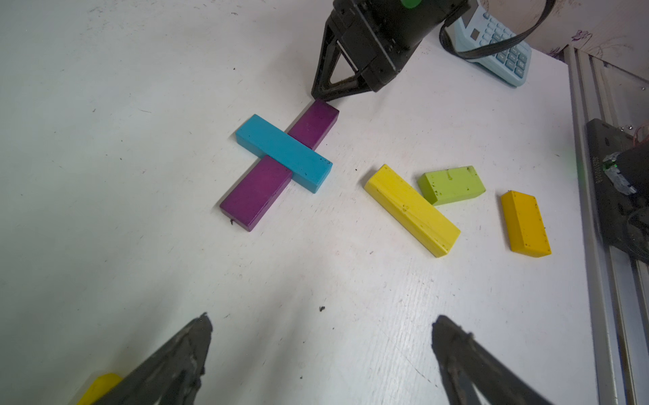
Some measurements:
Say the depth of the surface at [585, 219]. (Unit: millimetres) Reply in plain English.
Somewhere near 258 mm.
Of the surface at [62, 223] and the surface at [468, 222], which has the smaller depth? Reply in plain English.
The surface at [62, 223], it seems.
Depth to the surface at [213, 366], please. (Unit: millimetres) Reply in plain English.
Somewhere near 146 mm.
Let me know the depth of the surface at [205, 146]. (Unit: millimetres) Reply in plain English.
I'd estimate 213 mm.
